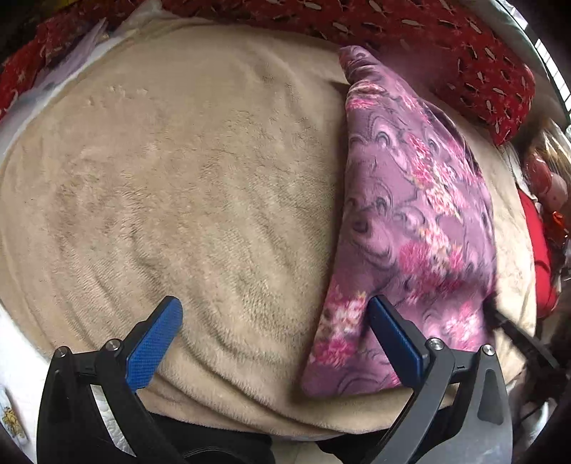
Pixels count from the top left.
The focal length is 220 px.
Prompt: How far off is the beige fleece blanket @ (178, 186) from whoever took this picture (cm)? Tell me briefly.
Response: Depth: 14.8cm.

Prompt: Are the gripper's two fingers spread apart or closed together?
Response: The gripper's two fingers are spread apart.

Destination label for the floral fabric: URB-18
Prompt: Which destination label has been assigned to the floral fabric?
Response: The assigned destination label is URB-18.

Prompt: Measure the beige fleece blanket @ (178, 186) to the purple floral garment @ (410, 221), straight line. In cm, please. Tell me briefly.
Response: roughly 16.9cm

Prompt: What depth does the camera see the purple floral garment @ (410, 221) at (cm)? Tell me briefly.
Response: Looks like 13.1cm.

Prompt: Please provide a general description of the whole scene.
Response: A purple floral piece of fabric lies on a beige cloth surface, with red patterned fabric along the top edge. Two black gripper fingers with blue pads extend into the view from the bottom of the photo.

Prompt: Depth check: which is nearer the camera, the spot at (337, 329) or the spot at (187, 231)? Tell me briefly.
Response: The spot at (337, 329).

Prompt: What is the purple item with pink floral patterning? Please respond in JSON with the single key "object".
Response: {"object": "piece of fabric"}

